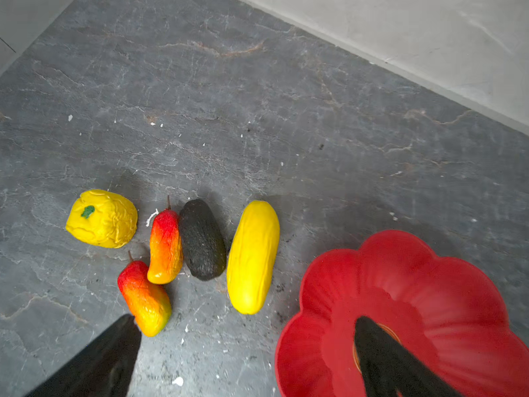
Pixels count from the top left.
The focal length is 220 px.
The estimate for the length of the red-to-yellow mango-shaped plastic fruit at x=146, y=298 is 8 cm.
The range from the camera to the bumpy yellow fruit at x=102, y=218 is 24 cm.
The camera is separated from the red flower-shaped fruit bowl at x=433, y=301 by 26 cm.
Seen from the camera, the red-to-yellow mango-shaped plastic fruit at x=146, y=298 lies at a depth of 25 cm.
